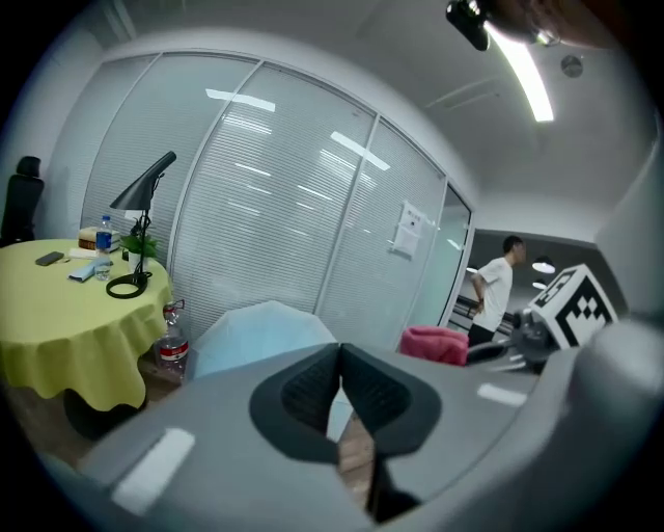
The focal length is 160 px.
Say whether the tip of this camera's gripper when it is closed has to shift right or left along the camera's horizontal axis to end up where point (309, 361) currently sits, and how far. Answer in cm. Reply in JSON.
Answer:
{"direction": "left", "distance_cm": 2.2}

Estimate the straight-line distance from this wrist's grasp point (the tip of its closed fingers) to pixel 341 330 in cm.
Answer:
141.0

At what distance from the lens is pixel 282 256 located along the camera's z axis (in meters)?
1.095

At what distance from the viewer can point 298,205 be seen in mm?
1072

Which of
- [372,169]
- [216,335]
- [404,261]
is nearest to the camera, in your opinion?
[216,335]

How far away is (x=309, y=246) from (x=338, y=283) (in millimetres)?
392

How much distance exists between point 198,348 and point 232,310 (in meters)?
0.408

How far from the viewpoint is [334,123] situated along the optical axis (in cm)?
103.3

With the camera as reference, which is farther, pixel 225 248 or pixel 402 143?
pixel 402 143

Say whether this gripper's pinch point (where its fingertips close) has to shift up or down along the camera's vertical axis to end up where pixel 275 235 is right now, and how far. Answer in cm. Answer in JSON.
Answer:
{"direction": "up", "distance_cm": 26.9}

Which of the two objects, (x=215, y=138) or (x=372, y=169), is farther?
(x=372, y=169)

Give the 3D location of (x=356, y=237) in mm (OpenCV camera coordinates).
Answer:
(184, -240, 1296)

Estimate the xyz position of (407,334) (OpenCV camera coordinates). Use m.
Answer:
(0.078, 0.073, 0.152)

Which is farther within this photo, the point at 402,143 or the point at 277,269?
the point at 402,143

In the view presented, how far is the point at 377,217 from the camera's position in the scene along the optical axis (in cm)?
134.0

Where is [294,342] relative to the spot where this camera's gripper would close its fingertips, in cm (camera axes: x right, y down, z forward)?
(-22.3, 35.3, 66.1)

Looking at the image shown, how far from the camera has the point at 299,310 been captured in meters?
1.211

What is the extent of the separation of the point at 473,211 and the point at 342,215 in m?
2.536

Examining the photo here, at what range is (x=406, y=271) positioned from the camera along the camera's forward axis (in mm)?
1607

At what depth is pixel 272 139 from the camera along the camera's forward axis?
2.956ft

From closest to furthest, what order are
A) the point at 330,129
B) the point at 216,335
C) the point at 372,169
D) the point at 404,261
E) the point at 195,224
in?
the point at 216,335, the point at 195,224, the point at 330,129, the point at 372,169, the point at 404,261

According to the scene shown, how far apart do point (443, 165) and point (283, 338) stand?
8.301 ft

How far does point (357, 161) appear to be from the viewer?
1.172 meters

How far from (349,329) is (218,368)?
1.119 meters

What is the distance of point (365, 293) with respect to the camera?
1437 millimetres

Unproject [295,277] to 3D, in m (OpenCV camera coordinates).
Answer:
(-0.296, 0.090, 1.157)

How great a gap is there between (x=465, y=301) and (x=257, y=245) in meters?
3.238
